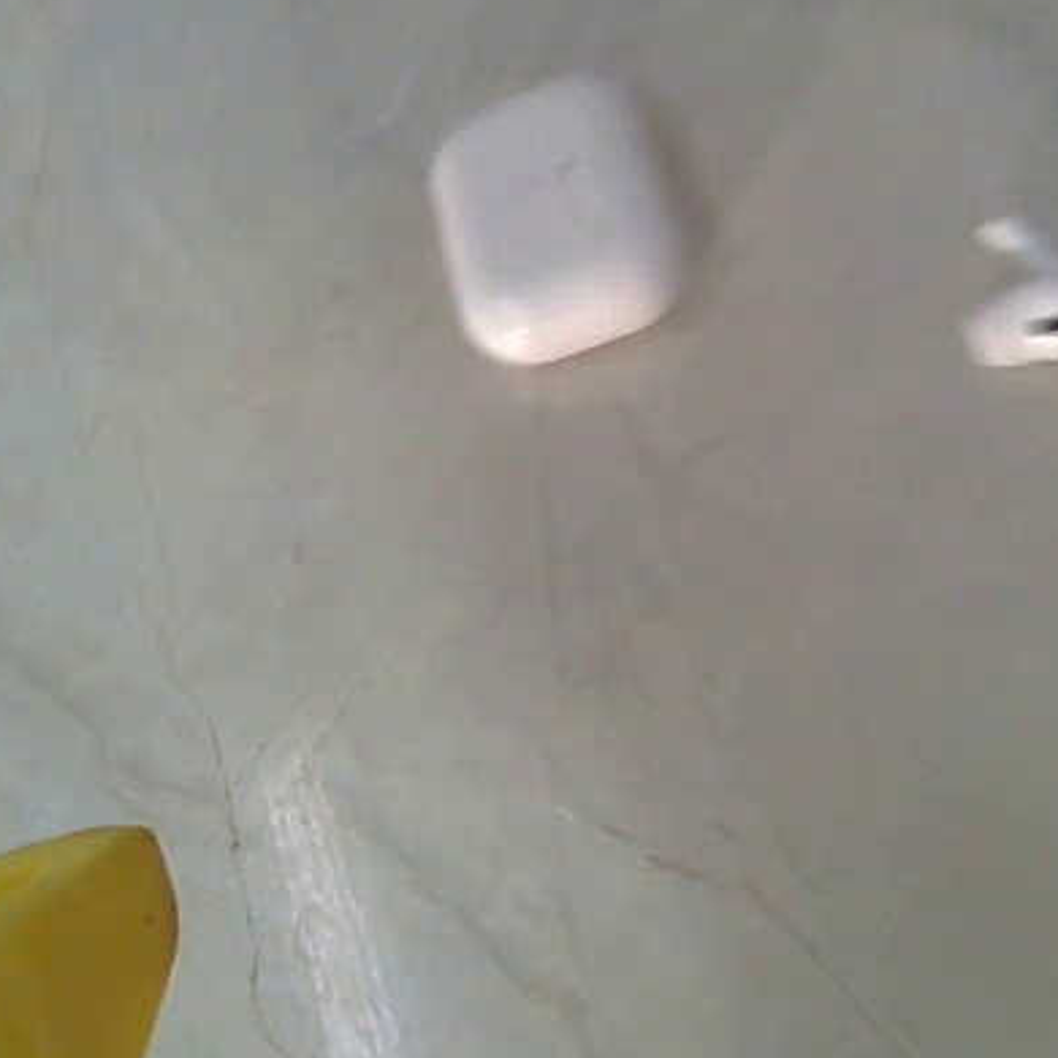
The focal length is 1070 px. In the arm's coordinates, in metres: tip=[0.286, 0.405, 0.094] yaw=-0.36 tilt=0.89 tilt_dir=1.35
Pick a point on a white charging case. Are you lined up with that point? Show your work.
White charging case: at (560, 231)
Spot straight below the gripper: (756, 915)
Gap right in the image ~ -0.028 m
Gap up in the image ~ 0.118 m
Image right, in the arm's axes = (cos(yaw), sin(yaw)) = (cos(-0.36), sin(-0.36)) = (0.936, -0.352)
Image up, in the arm's axes = (-sin(yaw), cos(yaw)) = (0.352, 0.936)
Move = gap right * image right + gap up * image up = -0.028 * (0.936, -0.352) + 0.118 * (0.352, 0.936) = (0.015, 0.120) m
Goal = tip + move = (0.286, 0.405) + (0.015, 0.120) = (0.301, 0.525) m
Distance to move = sqrt(0.015**2 + 0.120**2) = 0.121 m
Lined up (within 0.02 m)? 0.121 >= 0.02, so no
